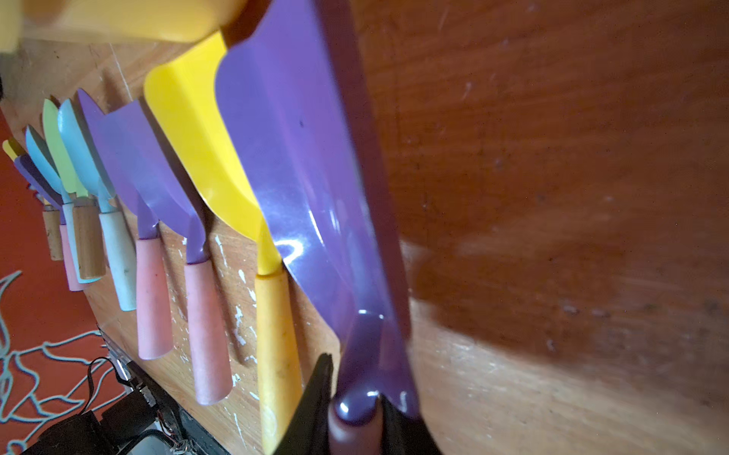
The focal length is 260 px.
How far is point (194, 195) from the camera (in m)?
0.167
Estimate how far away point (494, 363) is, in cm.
9.5
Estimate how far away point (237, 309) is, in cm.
19.4
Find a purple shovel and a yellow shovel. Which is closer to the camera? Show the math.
Purple shovel: pixel (127, 135), depth: about 16.5 cm
Yellow shovel: pixel (180, 82), depth: about 11.8 cm
Compare the depths: 11.8 < 16.5
Closer: yellow shovel
